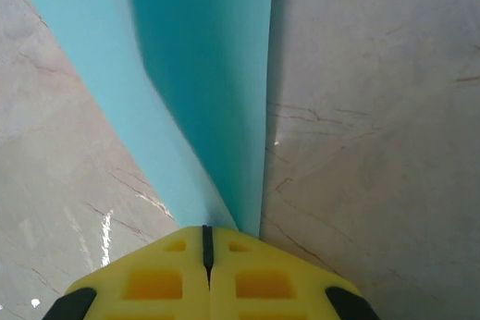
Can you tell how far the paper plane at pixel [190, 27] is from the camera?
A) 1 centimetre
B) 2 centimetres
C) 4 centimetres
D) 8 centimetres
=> D)
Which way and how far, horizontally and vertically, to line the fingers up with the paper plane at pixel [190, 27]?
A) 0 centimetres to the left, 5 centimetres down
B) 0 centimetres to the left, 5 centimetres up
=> B)
